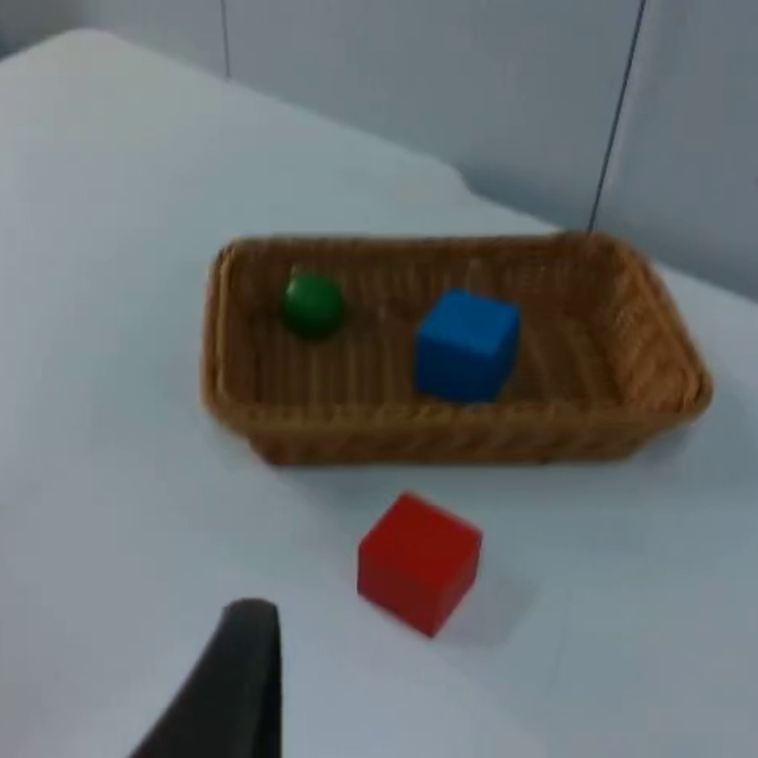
(1) which one closer to camera, the red cube at 417,559 or the blue cube at 468,338? Tell me briefly.
Solution: The nearer one is the red cube.
(2) How wide does the red cube at 417,559 measure? No need to be exact. Tell me briefly.
Solution: It measures about 6 cm.
(3) In the real world, how long is the wicker basket at 611,371? No need to be exact. Tell me briefly.
Solution: Around 29 cm long.
